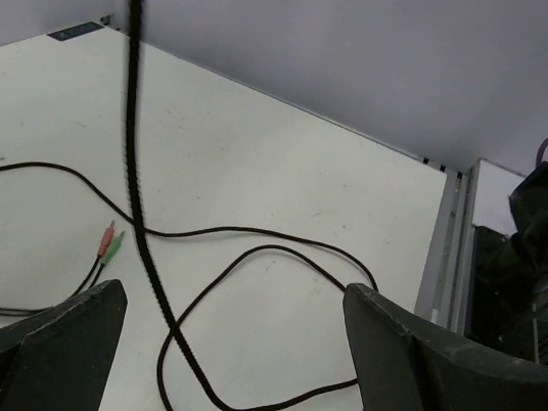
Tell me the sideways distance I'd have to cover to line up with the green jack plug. left by 127 millimeters
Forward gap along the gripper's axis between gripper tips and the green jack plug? about 171 millimeters
